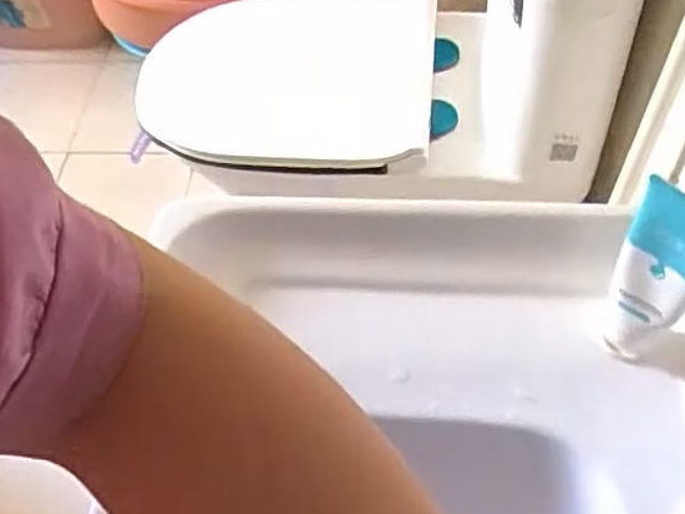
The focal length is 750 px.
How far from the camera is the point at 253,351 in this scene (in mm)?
237

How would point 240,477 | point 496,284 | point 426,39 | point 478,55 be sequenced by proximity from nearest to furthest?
point 240,477
point 496,284
point 478,55
point 426,39

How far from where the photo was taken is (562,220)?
22.13 inches

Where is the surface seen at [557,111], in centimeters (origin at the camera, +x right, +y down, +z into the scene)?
(26.4, -18.0, 90.9)

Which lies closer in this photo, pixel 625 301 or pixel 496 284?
pixel 625 301

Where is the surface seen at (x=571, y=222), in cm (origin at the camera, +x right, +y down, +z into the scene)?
(17.2, -2.7, 56.1)

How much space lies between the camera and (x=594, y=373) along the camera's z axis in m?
0.538

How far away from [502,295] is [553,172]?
461 millimetres

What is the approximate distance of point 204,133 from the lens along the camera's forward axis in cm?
143.4

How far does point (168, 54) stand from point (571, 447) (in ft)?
3.400

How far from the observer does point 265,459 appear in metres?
0.234

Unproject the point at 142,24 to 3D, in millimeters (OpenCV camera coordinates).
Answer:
(-410, -477, 1509)

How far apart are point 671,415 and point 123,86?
149.7 centimetres

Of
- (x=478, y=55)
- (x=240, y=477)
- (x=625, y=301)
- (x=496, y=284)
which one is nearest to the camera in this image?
(x=240, y=477)

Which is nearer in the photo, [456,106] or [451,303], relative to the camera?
[451,303]

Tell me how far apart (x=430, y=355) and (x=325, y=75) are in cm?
89.4

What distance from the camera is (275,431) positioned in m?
0.235

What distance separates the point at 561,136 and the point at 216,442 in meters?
0.798

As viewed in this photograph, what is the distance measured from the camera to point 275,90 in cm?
139.2

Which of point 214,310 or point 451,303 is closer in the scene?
point 214,310

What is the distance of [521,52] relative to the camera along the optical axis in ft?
2.797

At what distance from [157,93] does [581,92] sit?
0.815m

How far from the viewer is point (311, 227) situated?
0.584 metres
